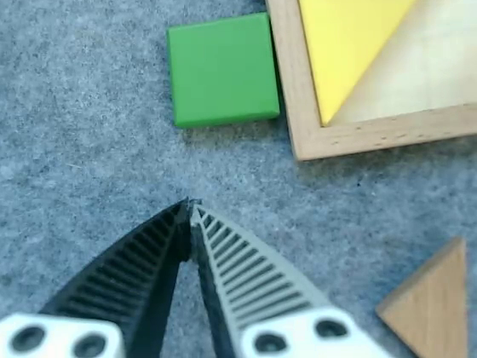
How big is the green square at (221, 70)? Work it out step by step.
Actual span ≈ 3.3 cm
Edge pixels: (171, 76), (273, 64)
Span in pixels = √((273 − 171)² + (76 − 64)²) = 103 px
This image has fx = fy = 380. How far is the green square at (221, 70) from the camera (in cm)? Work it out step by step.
Depth = focal length × actual span ÷ span in pixels = 380 × 3.3 ÷ 103 = 12.2 cm
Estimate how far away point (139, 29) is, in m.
0.14
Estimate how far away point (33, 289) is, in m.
0.14
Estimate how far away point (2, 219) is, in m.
0.14
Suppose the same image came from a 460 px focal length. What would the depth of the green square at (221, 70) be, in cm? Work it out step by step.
Depth = focal length × actual span ÷ span in pixels = 460 × 3.3 ÷ 103 = 14.7 cm
